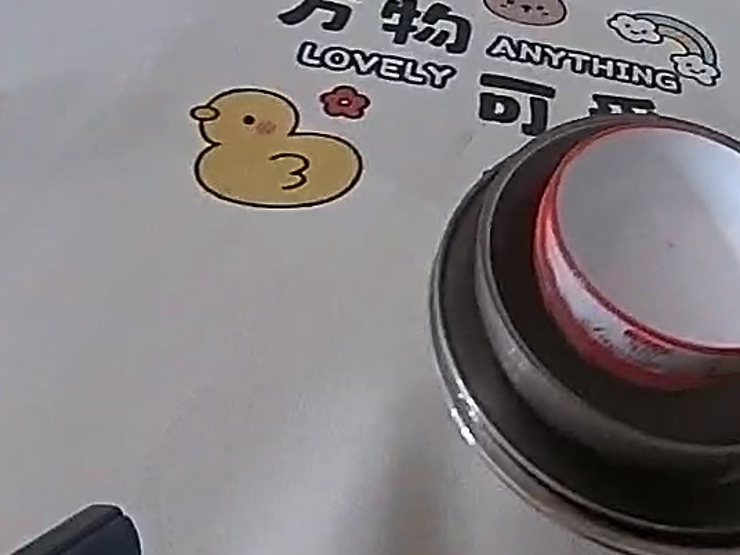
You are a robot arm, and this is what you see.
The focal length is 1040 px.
I need the width of the yellow duck located at <257, 158>. (Unit: inches) A rough figure will do. Return JSON.
=> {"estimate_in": 2}
Tell me how far into the scene the yellow duck located at <257, 158> sits, measured from the camera. (Unit: inches) A rough figure will do. Return JSON.
=> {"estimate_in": 15}
